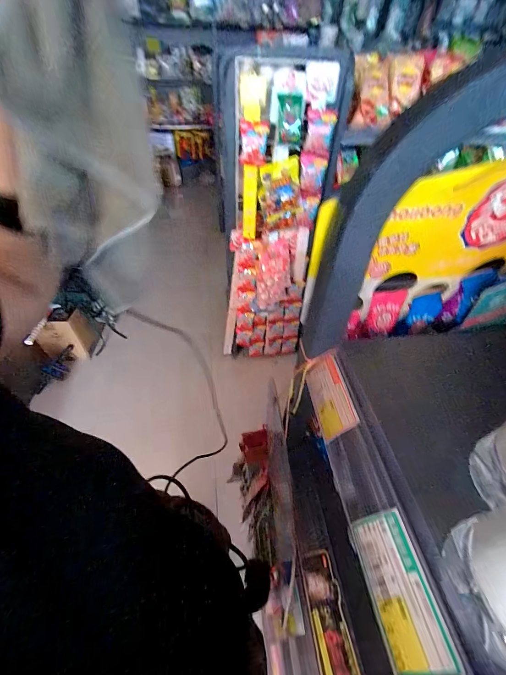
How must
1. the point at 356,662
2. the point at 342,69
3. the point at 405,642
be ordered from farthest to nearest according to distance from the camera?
the point at 342,69
the point at 356,662
the point at 405,642

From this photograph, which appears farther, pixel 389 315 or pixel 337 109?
pixel 337 109

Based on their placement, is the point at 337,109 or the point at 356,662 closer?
the point at 356,662

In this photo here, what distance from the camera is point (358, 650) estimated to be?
282 mm

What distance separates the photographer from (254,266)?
135.8cm

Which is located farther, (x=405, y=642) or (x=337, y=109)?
(x=337, y=109)

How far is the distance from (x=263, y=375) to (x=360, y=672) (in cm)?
146.3

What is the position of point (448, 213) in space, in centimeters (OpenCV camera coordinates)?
(15.3, -9.7, 22.4)

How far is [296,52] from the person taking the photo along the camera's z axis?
3.196ft

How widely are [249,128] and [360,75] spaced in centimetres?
45.9

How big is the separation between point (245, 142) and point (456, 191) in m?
0.987

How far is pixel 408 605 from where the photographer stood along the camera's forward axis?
0.161 meters

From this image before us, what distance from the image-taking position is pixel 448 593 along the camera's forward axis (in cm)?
16.0

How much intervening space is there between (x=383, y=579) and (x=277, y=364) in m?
1.561

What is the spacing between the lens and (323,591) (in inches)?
13.01

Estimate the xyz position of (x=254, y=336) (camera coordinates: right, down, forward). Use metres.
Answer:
(0.007, -0.007, 1.714)

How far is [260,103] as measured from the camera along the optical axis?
102.8cm

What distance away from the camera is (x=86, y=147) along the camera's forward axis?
19.6cm

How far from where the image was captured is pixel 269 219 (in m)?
1.175

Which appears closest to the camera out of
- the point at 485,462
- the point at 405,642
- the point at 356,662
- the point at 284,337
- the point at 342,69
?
the point at 405,642

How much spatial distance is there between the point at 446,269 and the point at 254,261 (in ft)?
3.608

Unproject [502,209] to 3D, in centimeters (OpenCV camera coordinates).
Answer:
(20.1, -10.3, 23.0)

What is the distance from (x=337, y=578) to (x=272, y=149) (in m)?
1.210
